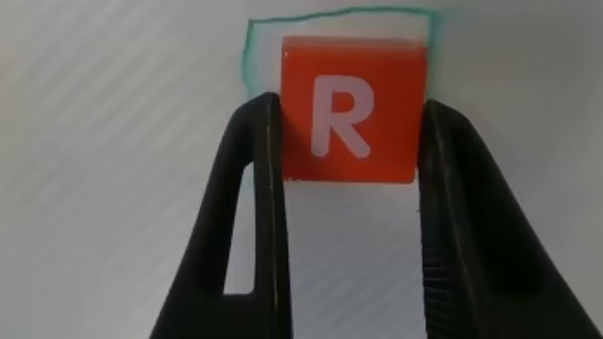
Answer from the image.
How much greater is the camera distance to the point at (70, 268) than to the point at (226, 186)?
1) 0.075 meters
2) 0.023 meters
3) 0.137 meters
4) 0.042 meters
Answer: 4
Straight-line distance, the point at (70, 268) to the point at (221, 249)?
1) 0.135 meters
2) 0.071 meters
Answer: 2
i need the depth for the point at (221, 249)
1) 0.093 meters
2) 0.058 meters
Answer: 1
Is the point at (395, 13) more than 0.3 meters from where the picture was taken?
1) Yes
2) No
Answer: 2
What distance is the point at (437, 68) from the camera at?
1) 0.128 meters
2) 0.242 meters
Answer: 1
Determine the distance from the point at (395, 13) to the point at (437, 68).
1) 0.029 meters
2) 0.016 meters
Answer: 2
